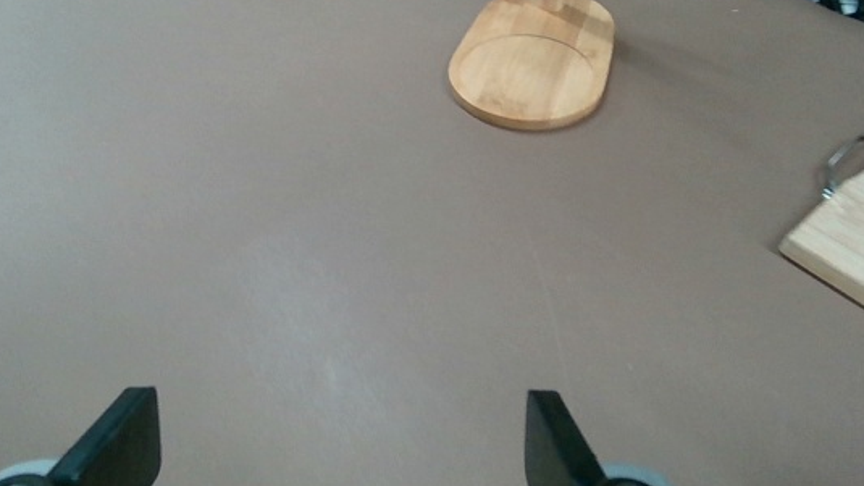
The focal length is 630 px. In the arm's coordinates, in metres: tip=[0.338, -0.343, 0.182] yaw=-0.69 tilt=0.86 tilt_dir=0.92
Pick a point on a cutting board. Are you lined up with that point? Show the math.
Cutting board: at (845, 239)
Spot straight below the gripper: below the image
Offset right in the image ≈ 0.307 m
Offset up in the image ≈ 0.189 m
Image right, in the arm's axes = (cos(yaw), sin(yaw)) = (cos(-0.69), sin(-0.69)) = (0.771, -0.637)
Image up, in the arm's axes = (-sin(yaw), cos(yaw)) = (0.637, 0.771)
Move = offset right × image right + offset up × image up = 0.307 × (0.771, -0.637) + 0.189 × (0.637, 0.771) = (0.357, -0.050) m
Target = tip + move = (0.338, -0.343) + (0.357, -0.050) = (0.695, -0.393) m
Length of the move = √(0.357² + (-0.050)²) = 0.360 m
Lined up (within 0.02 m)? 0.360 ≥ 0.02, so no
